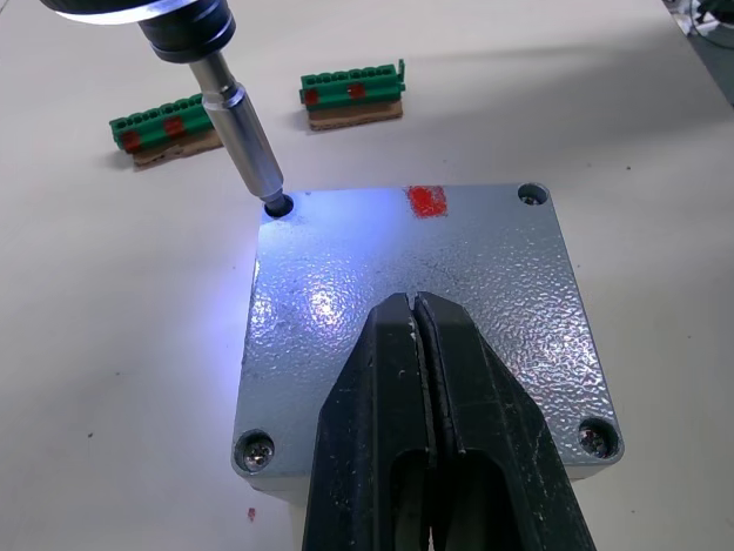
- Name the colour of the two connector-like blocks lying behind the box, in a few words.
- green with red marks
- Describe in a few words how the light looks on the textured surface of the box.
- bright, glossy reflections
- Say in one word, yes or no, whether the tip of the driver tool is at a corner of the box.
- yes
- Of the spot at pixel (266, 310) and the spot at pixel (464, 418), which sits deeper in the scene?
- The spot at pixel (266, 310)
